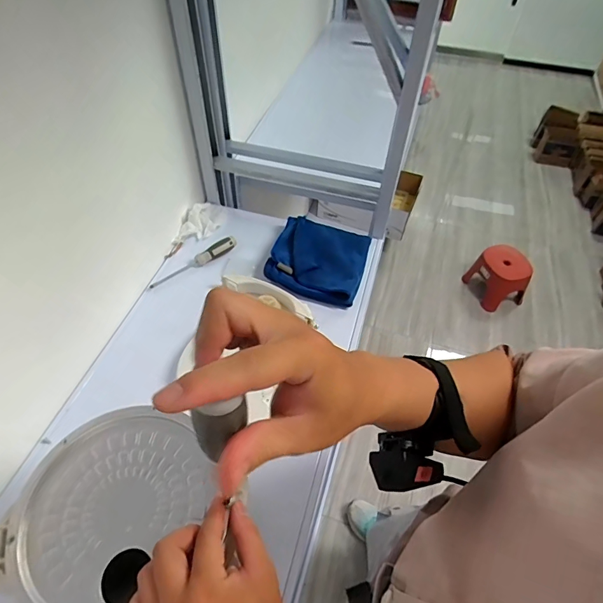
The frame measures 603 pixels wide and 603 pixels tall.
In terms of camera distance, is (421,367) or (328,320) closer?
(421,367)

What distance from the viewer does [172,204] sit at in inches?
32.95

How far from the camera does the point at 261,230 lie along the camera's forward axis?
2.937 feet

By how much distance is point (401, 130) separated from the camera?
79.0 centimetres

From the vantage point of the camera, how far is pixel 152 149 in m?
0.75

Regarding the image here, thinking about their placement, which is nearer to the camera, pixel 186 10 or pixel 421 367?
pixel 421 367

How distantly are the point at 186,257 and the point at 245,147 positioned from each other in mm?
290

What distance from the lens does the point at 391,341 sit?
1.90m

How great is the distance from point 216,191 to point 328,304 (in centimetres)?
38.8

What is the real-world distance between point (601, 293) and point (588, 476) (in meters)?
2.18

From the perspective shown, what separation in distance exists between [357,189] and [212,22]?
15.47 inches

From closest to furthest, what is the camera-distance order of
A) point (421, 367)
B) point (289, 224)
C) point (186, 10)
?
point (421, 367) → point (186, 10) → point (289, 224)

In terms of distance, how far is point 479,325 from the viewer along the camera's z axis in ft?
6.62

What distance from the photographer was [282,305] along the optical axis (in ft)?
2.43

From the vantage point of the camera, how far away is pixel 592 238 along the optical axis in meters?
2.31

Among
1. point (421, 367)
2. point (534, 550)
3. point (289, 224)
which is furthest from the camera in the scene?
point (289, 224)

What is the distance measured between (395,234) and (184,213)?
141.9cm

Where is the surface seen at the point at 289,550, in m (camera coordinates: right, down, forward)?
(-0.040, 0.799, 1.324)

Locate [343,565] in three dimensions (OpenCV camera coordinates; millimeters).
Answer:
(137, 856, 1336)

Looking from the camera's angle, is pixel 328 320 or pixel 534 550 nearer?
pixel 534 550

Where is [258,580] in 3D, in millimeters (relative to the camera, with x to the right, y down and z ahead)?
(-33, 215, 319)

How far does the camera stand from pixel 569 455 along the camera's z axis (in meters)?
0.25

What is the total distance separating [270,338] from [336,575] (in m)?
1.39
